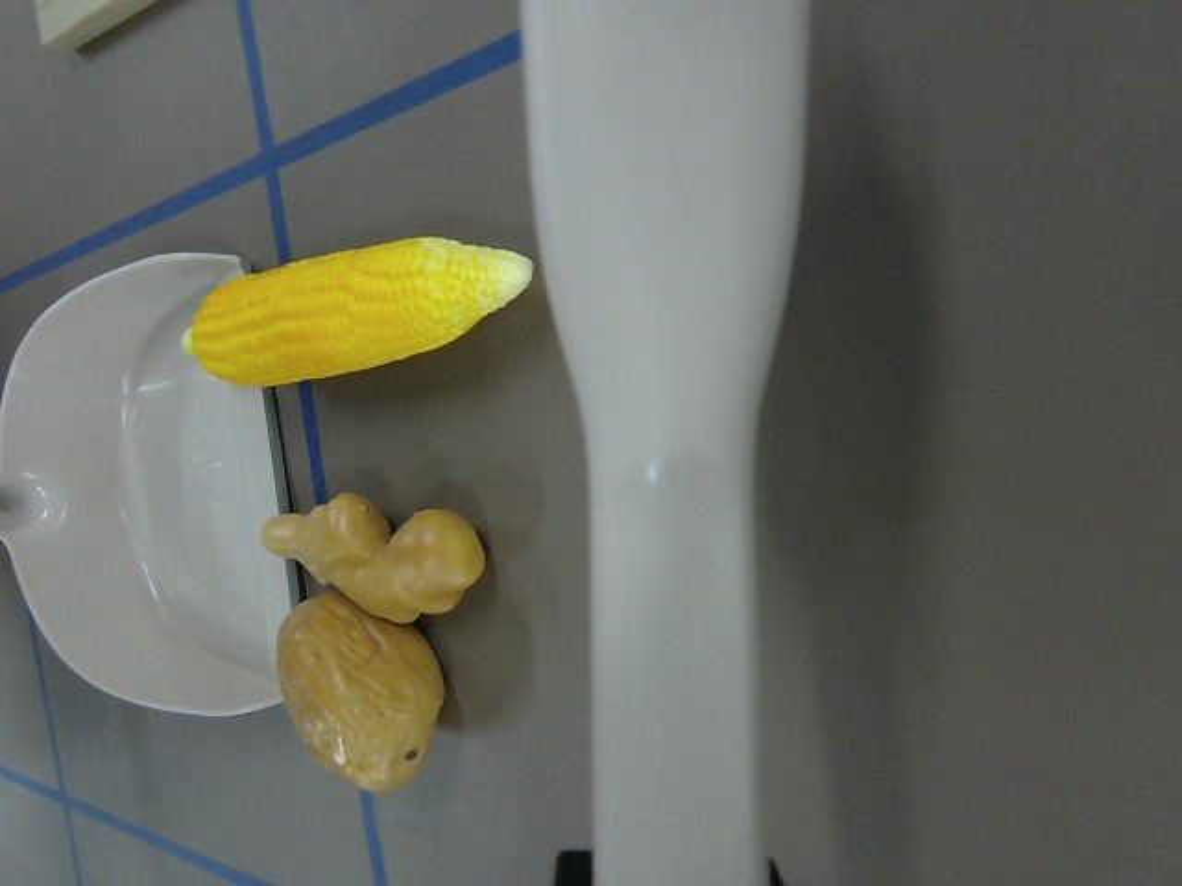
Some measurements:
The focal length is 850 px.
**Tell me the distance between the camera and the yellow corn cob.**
318 mm

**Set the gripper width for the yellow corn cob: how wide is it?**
44 mm

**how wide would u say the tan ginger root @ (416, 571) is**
42 mm

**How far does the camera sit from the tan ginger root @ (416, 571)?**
345 mm

